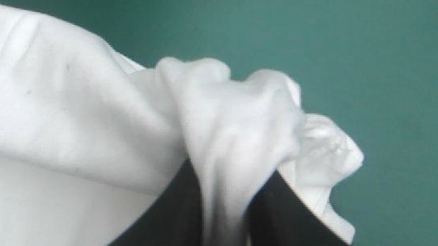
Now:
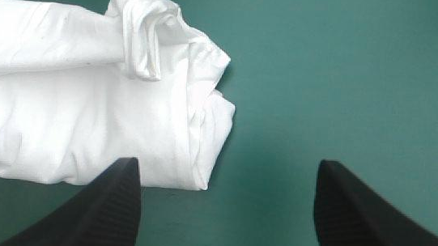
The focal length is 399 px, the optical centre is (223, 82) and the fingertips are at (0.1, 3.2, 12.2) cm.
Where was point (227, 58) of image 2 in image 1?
[357, 157]
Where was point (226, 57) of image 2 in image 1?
[356, 153]
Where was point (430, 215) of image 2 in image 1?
out of view
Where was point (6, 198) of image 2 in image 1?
out of view
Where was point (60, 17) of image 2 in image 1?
[58, 58]
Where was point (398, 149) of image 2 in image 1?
out of view
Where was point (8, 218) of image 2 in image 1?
out of view
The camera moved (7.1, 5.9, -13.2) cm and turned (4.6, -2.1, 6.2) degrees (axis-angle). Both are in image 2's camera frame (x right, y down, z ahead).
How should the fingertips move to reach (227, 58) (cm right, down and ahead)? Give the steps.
Same point in image 1: (357, 157)
Lens distortion: small
With the camera's turn undone = (357, 157) rotated by (-4.6, 2.1, -6.2) degrees = (385, 176)
Disparity in x = 385 - 227 = 158 px
Pixels from centre = 385 - 223 = 162 px
Depth = (focal length * move right - pixels from centre * move ahead) / disparity = (399 * 7.1 - 162 * (-13.2)) / 158 = (2832.9 - (-2138.4)) / 158 = 4971.3 / 158 = 31.5 cm
Right of the camera = (x - centre x) * depth / focal length = (227 - 223) * 31.5 / 399 = 0.3 cm
Down from the camera = (y - centre y) * depth / focal length = (58 - 82) * 31.5 / 399 = -1.9 cm
From the fingertips = (right, down, depth) - fingertips = (0.3, -1.9, 31.5) - (0.1, 3.2, 12.2) = (0.2, -5.1, 19.3) cm
Would the fingertips close on that exact spot? no
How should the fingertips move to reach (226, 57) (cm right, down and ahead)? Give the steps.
Same point in image 1: (356, 153)
Lens distortion: small
With the camera's turn undone = (356, 153) rotated by (-4.6, 2.1, -6.2) degrees = (384, 172)
Disparity in x = 384 - 226 = 158 px
Pixels from centre = 384 - 223 = 161 px
Depth = (focal length * move right - pixels from centre * move ahead) / disparity = (399 * 7.1 - 161 * (-13.2)) / 158 = (2832.9 - (-2125.2)) / 158 = 4958.1 / 158 = 31.4 cm
Right of the camera = (x - centre x) * depth / focal length = (226 - 223) * 31.4 / 399 = 0.2 cm
Down from the camera = (y - centre y) * depth / focal length = (57 - 82) * 31.4 / 399 = -2.0 cm
From the fingertips = (right, down, depth) - fingertips = (0.2, -2.0, 31.4) - (0.1, 3.2, 12.2) = (0.1, -5.2, 19.2) cm
Would the fingertips close on that exact spot? no
